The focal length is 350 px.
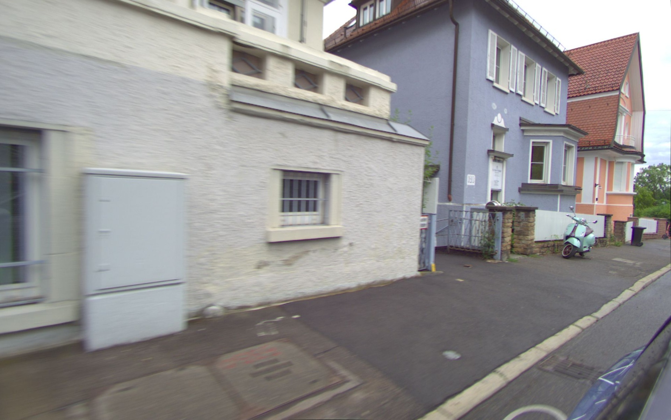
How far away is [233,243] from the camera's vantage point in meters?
3.86

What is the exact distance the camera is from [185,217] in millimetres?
3219

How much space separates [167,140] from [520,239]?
30.9 ft

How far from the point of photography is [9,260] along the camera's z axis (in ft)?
9.90

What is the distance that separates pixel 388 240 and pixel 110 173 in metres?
3.92

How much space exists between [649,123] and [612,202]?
26.6ft

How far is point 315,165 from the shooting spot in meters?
4.56

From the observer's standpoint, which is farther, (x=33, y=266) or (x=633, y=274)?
(x=633, y=274)

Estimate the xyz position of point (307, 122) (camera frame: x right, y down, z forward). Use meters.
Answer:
(-0.31, -1.02, 4.40)

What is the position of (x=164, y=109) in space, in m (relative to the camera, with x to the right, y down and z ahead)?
(-1.62, -0.90, 3.37)

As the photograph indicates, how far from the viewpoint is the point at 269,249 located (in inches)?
164

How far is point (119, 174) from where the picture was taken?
9.36 ft

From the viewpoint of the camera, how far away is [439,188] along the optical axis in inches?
455

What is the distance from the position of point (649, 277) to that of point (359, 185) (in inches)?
301

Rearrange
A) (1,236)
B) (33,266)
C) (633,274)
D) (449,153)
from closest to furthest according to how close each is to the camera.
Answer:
(33,266) → (1,236) → (633,274) → (449,153)

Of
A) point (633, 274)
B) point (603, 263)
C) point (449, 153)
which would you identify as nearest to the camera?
point (633, 274)

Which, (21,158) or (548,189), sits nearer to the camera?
(21,158)

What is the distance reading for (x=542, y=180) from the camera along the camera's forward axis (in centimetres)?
1376

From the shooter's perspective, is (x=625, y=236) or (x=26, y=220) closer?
(x=26, y=220)

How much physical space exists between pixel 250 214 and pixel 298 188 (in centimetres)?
84

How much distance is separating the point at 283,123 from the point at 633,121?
3106 centimetres

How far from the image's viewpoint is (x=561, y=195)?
13.5 m

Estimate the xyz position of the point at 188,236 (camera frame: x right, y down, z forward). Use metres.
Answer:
(-1.47, 0.31, 3.57)
